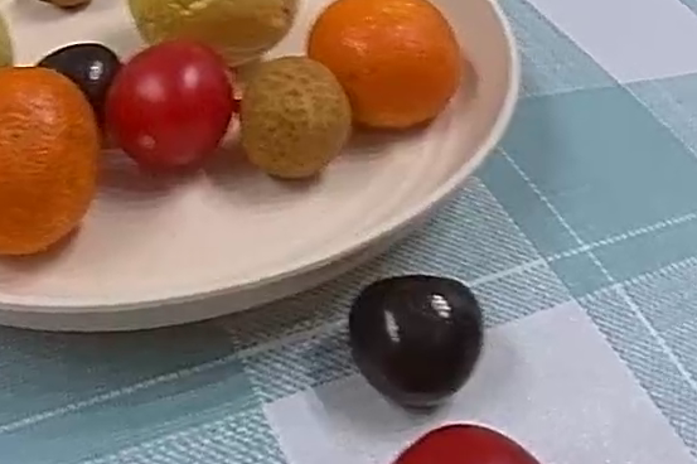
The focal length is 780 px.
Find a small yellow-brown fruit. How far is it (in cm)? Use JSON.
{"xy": [290, 110], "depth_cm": 16.6}
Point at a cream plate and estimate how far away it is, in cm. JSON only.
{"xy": [221, 241], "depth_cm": 16.9}
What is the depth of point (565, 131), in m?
0.22
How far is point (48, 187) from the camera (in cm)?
14.1
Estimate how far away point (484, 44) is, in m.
0.20
